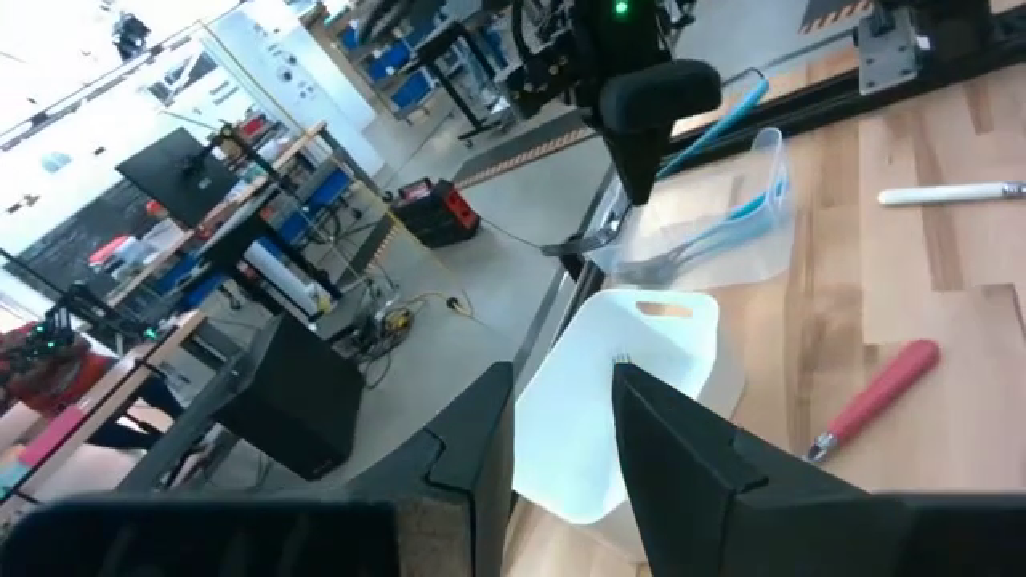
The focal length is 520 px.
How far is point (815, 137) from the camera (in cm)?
58.1
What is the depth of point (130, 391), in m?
2.14
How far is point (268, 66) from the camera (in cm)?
515.7
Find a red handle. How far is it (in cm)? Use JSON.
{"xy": [917, 359], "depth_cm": 34.2}
